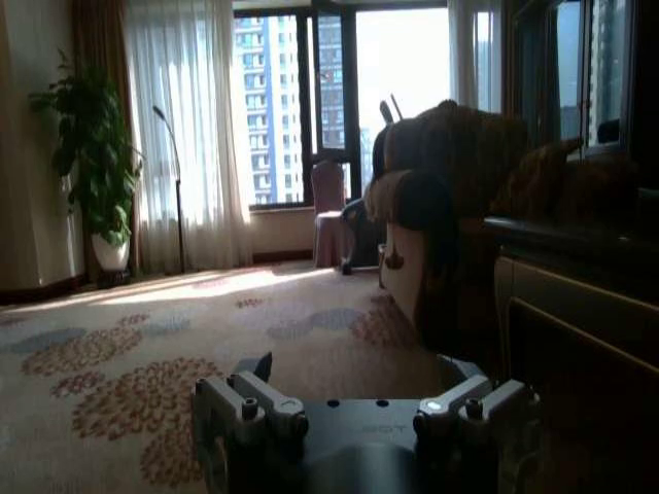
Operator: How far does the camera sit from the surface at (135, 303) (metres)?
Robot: Around 2.704 m.
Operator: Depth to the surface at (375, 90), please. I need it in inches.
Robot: Around 162.0 in.
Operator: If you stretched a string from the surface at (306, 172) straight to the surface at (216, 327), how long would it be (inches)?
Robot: Around 93.9 in.
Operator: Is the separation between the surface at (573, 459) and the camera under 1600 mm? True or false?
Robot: True.
